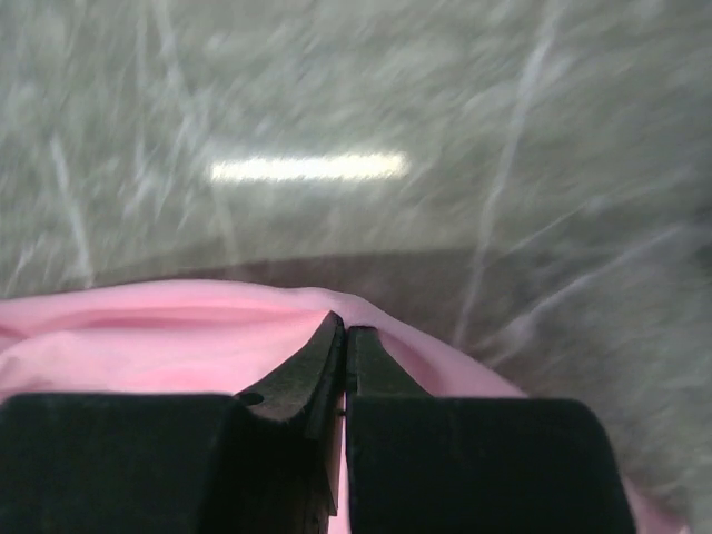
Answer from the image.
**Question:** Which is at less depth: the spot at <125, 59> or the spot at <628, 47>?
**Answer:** spot at <628, 47>

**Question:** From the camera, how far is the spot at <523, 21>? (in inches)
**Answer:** 7.2

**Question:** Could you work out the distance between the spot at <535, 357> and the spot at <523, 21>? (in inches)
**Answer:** 6.0

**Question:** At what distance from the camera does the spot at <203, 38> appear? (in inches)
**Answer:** 8.8

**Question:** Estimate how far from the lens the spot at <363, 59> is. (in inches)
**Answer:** 8.0

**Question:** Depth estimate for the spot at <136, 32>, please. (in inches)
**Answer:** 9.2

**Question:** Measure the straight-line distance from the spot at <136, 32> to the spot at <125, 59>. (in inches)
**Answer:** 0.6

